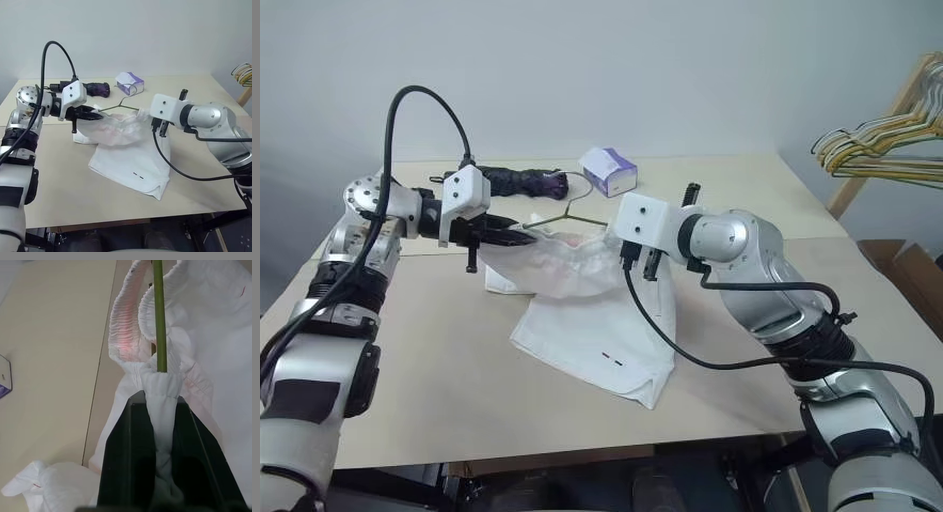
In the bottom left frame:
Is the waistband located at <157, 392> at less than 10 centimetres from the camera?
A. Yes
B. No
A
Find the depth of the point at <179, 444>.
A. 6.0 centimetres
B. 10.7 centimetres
A
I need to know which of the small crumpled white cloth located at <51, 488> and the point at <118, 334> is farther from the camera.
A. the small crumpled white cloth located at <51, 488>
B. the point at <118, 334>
A
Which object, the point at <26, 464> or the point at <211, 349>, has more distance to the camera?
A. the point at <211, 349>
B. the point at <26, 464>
B
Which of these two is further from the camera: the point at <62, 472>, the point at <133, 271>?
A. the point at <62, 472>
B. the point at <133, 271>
A
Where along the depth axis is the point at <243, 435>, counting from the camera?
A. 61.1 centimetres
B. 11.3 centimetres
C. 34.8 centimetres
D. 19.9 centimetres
D
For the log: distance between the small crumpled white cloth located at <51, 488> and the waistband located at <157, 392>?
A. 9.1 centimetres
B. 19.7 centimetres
B
